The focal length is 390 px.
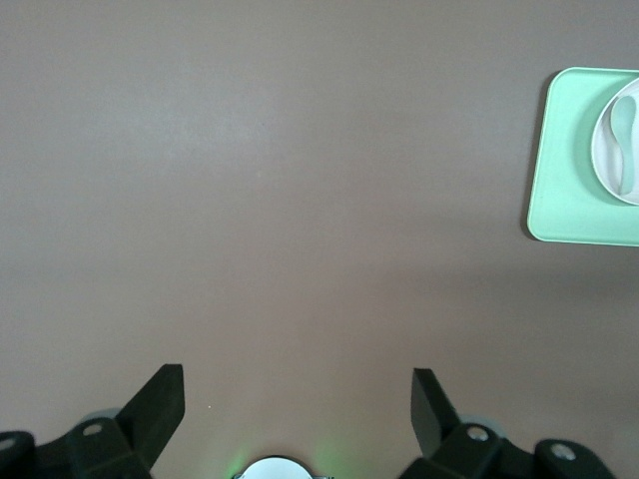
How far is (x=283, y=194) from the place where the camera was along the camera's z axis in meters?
0.628

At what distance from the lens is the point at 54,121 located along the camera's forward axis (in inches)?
24.19

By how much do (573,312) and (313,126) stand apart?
537 millimetres

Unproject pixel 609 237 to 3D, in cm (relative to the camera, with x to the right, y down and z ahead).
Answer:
(46.4, -1.1, 62.0)

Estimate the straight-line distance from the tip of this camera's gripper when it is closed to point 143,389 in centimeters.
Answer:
6.2

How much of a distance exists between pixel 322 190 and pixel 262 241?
13.3 cm

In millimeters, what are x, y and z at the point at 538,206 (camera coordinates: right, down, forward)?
(345, -60, 614)

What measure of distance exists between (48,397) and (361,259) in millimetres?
640

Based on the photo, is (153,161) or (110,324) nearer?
(153,161)

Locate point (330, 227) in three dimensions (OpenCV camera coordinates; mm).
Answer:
(14, -28, 637)

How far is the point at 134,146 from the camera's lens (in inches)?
24.38

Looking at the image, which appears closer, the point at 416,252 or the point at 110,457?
the point at 110,457

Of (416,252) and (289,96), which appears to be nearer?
(289,96)

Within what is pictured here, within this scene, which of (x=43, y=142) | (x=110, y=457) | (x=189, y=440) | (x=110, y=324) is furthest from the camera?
(x=189, y=440)

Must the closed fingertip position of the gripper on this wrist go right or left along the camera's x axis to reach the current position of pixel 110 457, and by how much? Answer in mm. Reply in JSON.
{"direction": "left", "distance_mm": 42}

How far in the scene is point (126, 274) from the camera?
66.4 centimetres

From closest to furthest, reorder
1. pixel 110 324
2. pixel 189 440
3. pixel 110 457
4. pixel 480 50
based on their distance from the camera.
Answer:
1. pixel 110 457
2. pixel 480 50
3. pixel 110 324
4. pixel 189 440

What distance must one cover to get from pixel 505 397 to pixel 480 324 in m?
0.149

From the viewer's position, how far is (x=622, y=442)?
2.285ft

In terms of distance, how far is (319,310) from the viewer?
2.187 feet

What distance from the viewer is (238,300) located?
66.8cm

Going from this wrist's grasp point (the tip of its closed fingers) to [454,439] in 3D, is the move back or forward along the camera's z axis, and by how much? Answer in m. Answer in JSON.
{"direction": "back", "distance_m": 0.058}

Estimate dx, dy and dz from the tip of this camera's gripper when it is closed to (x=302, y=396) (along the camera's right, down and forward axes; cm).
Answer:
(-2.7, 21.6, 53.8)

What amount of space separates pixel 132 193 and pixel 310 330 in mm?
377

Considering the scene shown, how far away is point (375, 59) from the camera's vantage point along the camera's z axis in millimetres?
583

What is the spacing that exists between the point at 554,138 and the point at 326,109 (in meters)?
0.354

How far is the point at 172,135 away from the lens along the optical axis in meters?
0.614
